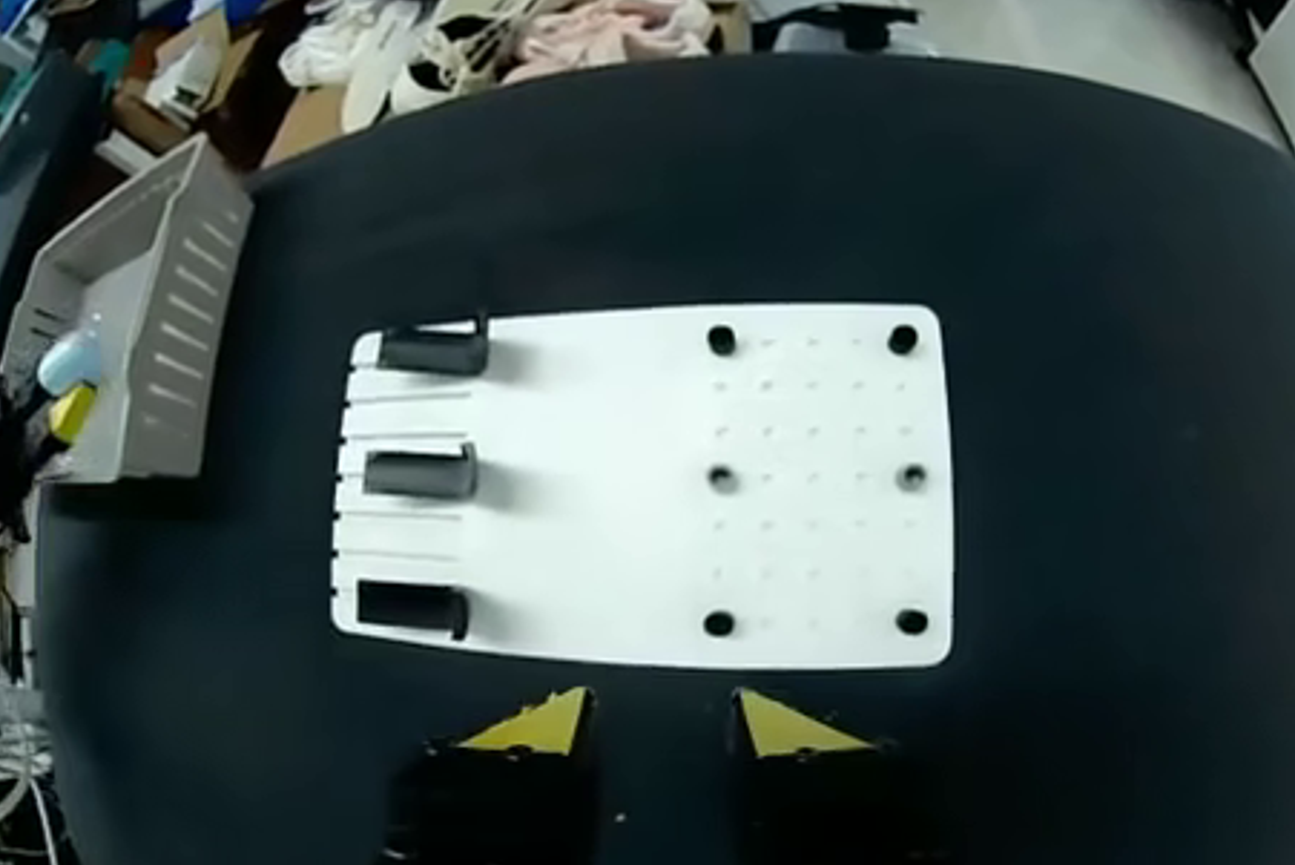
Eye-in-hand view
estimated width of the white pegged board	158 mm
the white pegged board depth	248 mm
